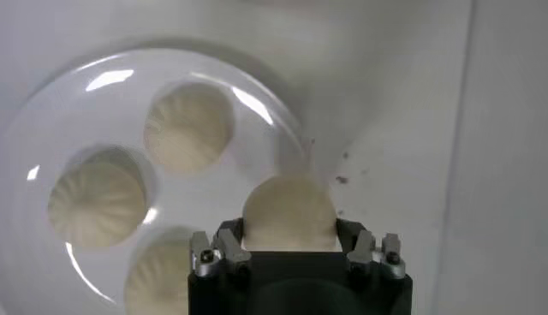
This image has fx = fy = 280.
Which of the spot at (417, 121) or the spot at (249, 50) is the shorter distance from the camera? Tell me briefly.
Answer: The closer one is the spot at (249, 50).
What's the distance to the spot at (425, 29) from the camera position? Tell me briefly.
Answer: Around 40.2 cm.
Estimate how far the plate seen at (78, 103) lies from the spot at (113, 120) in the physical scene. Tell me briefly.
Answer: Around 3.5 cm.
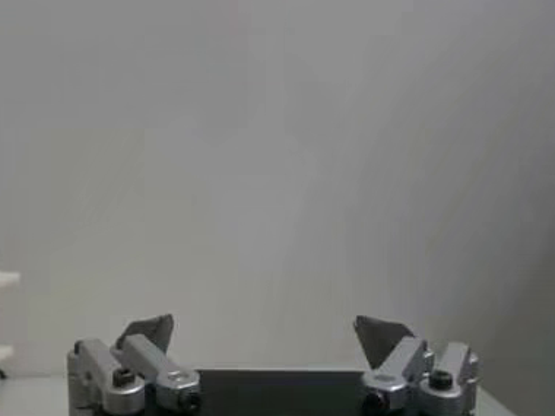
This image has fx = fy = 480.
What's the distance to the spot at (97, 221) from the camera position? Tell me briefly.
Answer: Around 66.9 cm.
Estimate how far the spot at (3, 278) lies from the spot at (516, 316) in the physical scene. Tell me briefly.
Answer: Around 70.1 cm.
